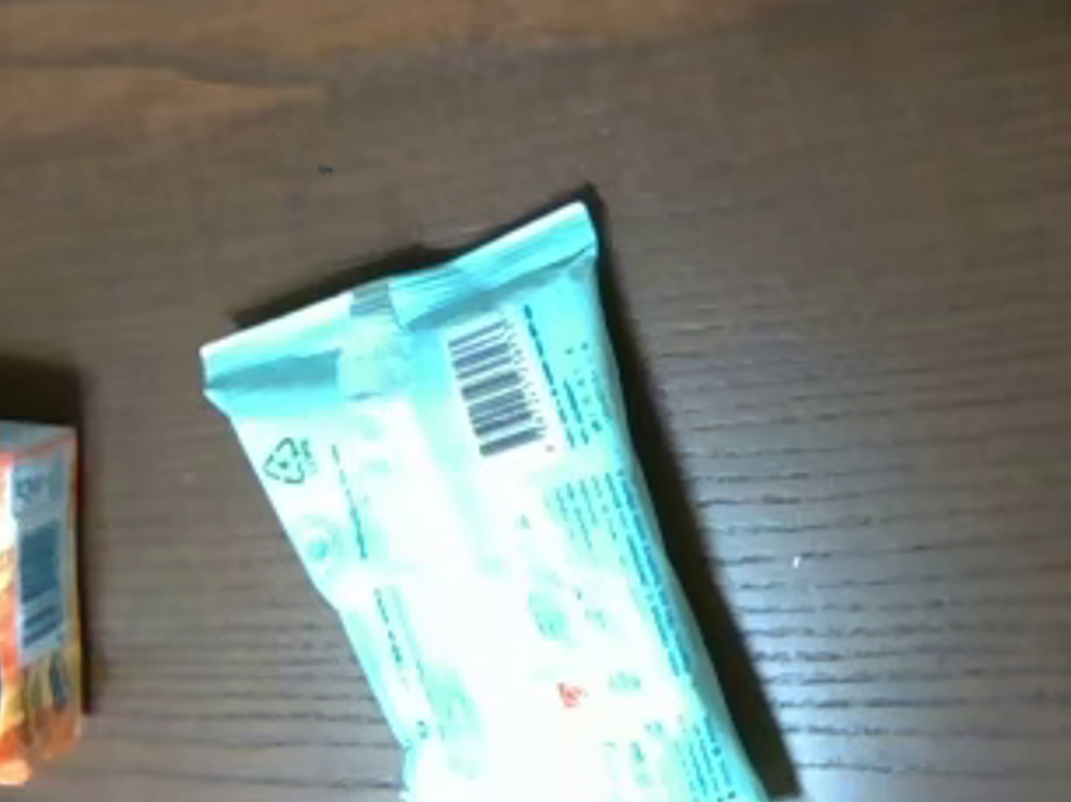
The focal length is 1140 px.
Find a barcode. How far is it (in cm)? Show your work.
Location: (481, 351)
Endpoints: (476, 326), (514, 450)
Span in pixels = √((514 - 476)² + (450 - 326)²) = 130 px
Physical span ≈ 2.4 cm
Distance from the camera = focal length × physical span / span in pixels = 1140 × 2.4 / 130 = 21.0 cm
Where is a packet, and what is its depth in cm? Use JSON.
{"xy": [421, 401], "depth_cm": 21.5}
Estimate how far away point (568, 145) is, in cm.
22.3
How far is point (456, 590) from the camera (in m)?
0.211
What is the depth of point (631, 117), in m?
0.219
